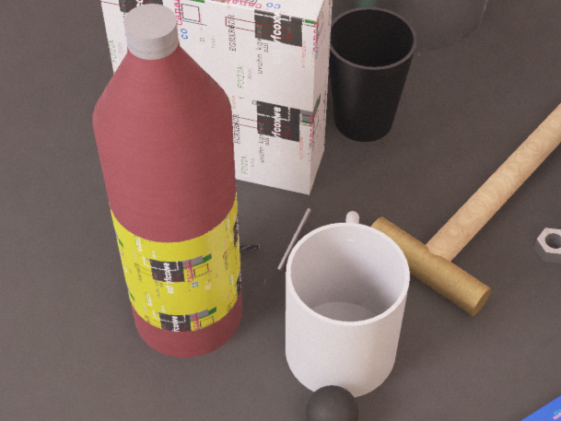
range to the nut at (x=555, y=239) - 857 mm
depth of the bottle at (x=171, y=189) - 627 mm
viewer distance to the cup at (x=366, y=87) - 862 mm
